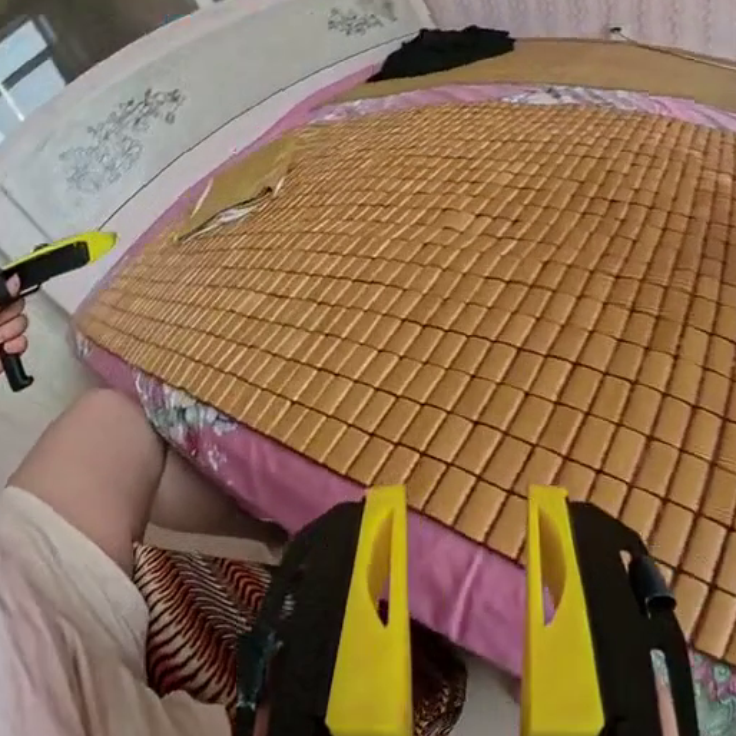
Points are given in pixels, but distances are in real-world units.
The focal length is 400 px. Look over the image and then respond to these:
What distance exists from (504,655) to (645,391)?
0.209 metres

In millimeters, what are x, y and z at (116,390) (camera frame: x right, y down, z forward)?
(-384, 10, 574)

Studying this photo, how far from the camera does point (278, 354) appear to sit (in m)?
0.422

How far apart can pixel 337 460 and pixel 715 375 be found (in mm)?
299

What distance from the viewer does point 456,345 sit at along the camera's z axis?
0.334 metres

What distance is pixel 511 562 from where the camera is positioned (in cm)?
21.0

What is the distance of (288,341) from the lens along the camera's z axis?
0.428 meters

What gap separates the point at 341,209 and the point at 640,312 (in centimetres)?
44.0

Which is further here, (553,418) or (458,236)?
(458,236)

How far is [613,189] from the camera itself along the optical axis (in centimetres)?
42.1

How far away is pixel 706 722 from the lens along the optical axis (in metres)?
0.106

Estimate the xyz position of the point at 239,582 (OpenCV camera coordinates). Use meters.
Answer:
(-0.157, 0.228, 0.409)

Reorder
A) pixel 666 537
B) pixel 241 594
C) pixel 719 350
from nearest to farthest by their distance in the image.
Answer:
1. pixel 666 537
2. pixel 719 350
3. pixel 241 594

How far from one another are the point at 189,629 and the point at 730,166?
0.858m

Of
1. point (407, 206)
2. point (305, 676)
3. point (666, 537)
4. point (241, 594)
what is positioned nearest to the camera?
point (305, 676)

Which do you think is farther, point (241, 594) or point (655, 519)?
point (241, 594)

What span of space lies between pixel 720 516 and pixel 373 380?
11.12 inches

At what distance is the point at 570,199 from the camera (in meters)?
0.435

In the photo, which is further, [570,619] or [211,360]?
[211,360]

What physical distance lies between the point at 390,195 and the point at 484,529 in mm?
489

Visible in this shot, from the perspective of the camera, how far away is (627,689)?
4.1cm

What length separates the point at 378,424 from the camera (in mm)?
315

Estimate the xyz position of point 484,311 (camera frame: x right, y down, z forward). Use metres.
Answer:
(0.099, -0.052, 0.349)
